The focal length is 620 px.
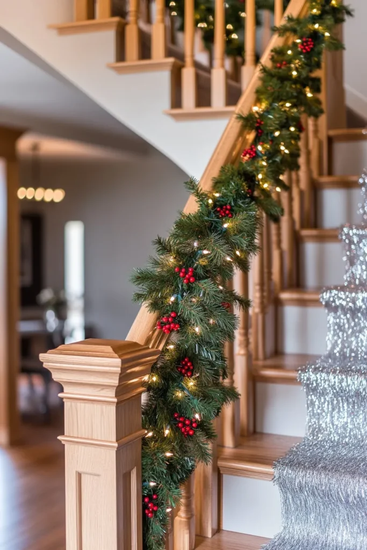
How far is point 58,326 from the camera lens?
6523mm

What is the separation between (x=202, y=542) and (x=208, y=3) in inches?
99.6

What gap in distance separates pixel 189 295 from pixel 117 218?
267 inches

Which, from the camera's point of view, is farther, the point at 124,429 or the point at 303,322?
the point at 303,322

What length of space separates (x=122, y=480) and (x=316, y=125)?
2.05 metres

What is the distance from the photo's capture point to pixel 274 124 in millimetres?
1777

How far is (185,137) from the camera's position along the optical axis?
103 inches

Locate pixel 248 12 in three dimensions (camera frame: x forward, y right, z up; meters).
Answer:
(2.47, 0.26, 1.04)

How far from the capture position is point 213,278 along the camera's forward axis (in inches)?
57.0

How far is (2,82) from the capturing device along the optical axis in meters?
3.79

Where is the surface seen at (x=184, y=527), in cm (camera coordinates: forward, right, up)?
(155, 0, -63)

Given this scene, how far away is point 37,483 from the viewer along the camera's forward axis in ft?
13.0

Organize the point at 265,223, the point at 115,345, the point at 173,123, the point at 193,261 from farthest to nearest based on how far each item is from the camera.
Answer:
the point at 173,123 > the point at 265,223 > the point at 193,261 > the point at 115,345

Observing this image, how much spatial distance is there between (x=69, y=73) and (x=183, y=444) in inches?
74.8

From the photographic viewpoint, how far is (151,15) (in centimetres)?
364

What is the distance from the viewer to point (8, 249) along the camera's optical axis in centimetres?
496

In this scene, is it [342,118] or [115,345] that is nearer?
[115,345]

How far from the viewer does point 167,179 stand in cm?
771

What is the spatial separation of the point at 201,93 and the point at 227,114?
35 centimetres

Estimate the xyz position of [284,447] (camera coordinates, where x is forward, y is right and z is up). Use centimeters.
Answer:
(180, 29, -50)

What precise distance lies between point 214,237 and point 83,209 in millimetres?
7163

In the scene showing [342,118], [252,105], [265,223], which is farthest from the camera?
[342,118]

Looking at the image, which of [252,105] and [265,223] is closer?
[252,105]
